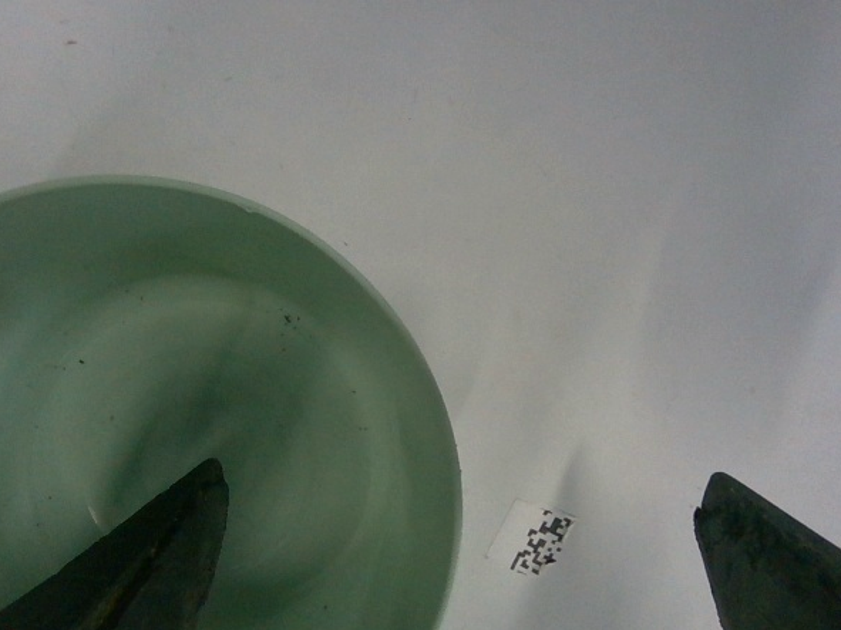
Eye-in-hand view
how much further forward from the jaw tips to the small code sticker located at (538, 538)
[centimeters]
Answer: about 2.9 centimetres
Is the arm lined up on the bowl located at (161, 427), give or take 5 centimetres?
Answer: nope
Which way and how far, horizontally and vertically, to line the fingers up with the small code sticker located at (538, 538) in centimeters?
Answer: 2.3 centimetres to the right, then 4.6 centimetres down
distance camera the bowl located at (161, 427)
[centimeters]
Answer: about 14.2 centimetres
